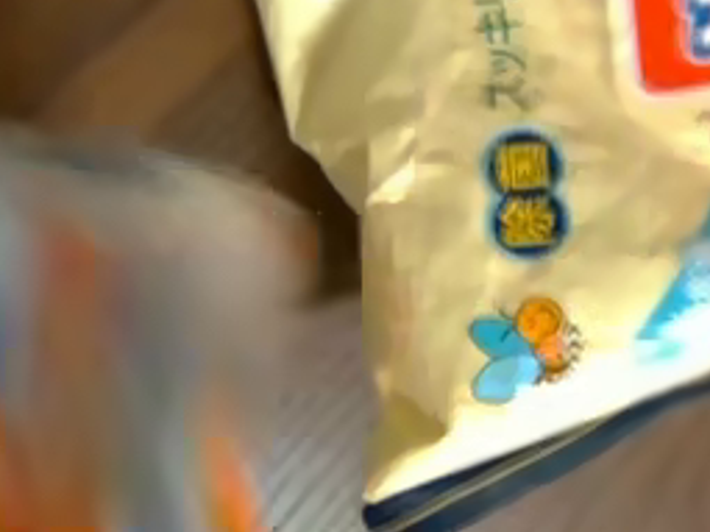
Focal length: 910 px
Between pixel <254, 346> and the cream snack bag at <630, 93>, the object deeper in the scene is pixel <254, 346>.
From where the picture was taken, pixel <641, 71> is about 0.15 m away.
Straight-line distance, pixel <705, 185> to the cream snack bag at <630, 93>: 0.02 m.
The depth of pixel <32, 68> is 0.15 m.
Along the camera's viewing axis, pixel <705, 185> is 0.15 m out.
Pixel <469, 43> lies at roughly 0.15 m from the camera.
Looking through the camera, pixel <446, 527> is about 0.17 m away.
